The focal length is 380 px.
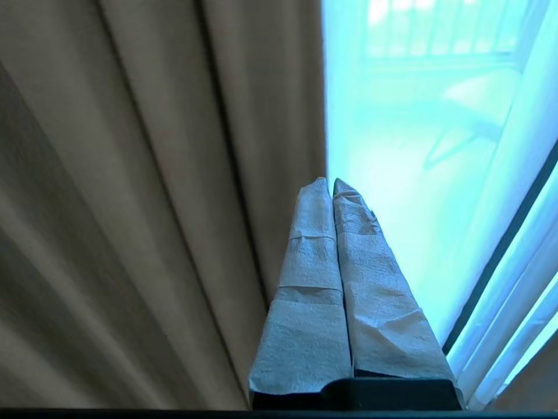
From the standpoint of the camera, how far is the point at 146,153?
392 mm

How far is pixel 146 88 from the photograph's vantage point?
35.2 centimetres

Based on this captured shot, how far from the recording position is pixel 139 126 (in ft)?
1.23

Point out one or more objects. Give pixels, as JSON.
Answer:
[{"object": "opaque grey-beige pleated drape", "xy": [118, 191]}]

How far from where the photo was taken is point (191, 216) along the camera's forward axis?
0.45 m

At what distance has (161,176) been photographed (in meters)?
0.41

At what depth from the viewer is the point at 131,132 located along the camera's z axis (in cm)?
37.4

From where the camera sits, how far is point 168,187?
1.371 feet
